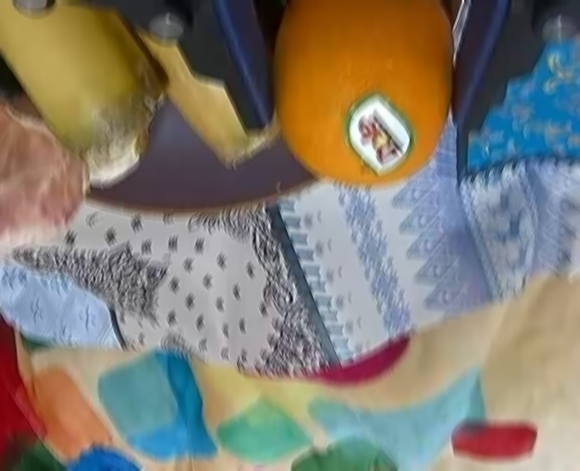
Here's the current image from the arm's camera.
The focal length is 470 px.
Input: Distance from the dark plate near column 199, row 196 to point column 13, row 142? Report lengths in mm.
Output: 80 mm
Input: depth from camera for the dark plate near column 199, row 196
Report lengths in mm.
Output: 185 mm
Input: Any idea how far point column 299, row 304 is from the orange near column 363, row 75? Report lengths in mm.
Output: 198 mm
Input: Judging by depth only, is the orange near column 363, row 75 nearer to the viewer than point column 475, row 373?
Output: Yep
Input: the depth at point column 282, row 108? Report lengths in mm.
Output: 111 mm
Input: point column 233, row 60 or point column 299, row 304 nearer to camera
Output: Point column 233, row 60
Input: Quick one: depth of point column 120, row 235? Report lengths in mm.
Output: 252 mm
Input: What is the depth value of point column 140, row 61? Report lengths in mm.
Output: 121 mm
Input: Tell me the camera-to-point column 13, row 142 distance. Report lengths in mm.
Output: 122 mm
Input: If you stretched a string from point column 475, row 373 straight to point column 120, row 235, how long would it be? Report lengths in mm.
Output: 254 mm
